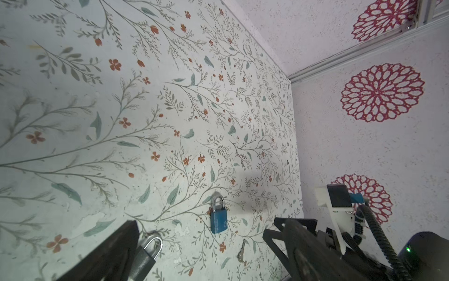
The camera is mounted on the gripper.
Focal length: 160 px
Seen from the camera, does the small dark padlock @ (144, 261) have to move closer or farther to get over to the blue padlock @ (219, 215)? farther
Would the small dark padlock @ (144, 261) need to move right or left in this photo to end up aligned with the gripper? right
Relative to the photo, should the small dark padlock @ (144, 261) be pushed down or up so it arrives at the blue padlock @ (219, 215)? up
Quick check: is the hand left or right of the blue padlock @ (219, 215) in the frame? left
